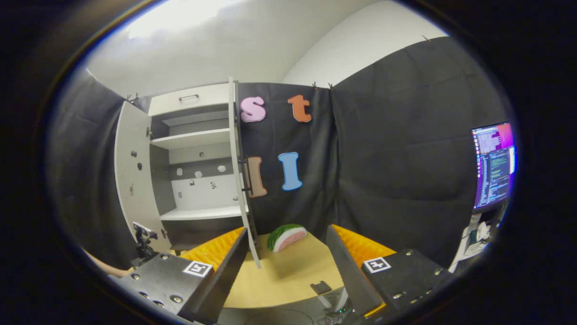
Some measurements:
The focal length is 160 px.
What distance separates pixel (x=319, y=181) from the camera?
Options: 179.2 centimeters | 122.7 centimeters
122.7 centimeters
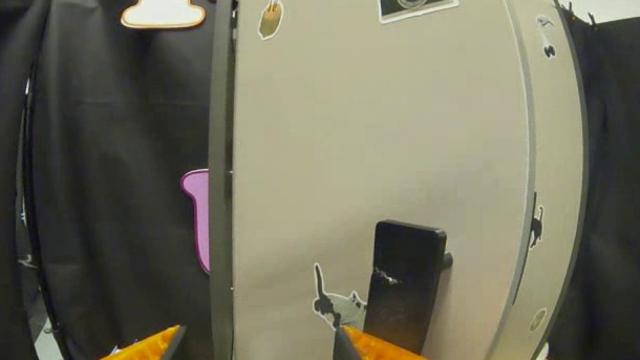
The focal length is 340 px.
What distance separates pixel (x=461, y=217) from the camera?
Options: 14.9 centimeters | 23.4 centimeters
14.9 centimeters
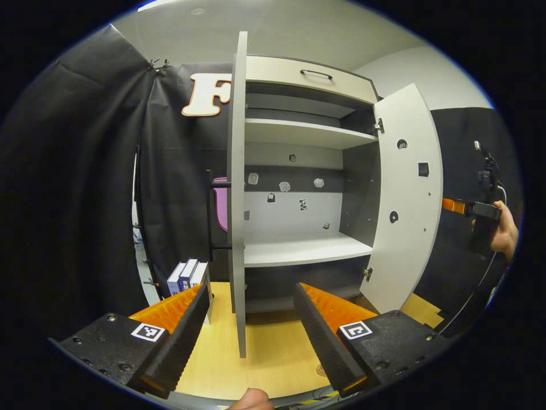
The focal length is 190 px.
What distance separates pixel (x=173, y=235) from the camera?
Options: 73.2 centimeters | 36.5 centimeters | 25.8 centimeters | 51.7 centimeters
73.2 centimeters
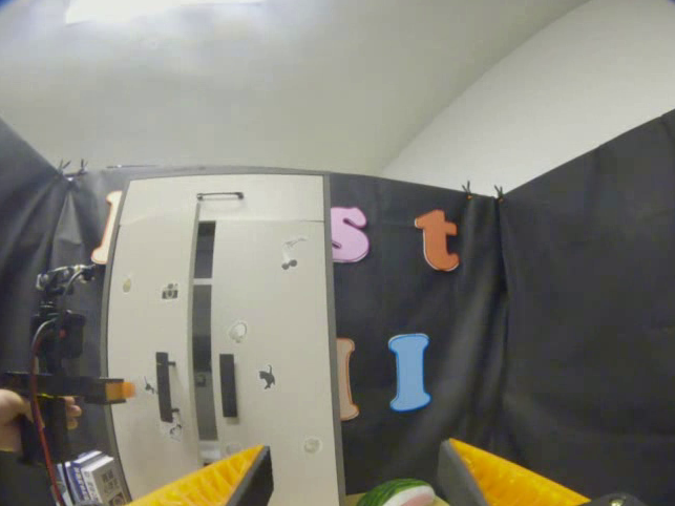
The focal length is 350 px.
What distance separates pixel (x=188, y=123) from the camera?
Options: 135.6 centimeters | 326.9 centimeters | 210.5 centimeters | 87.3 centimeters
210.5 centimeters
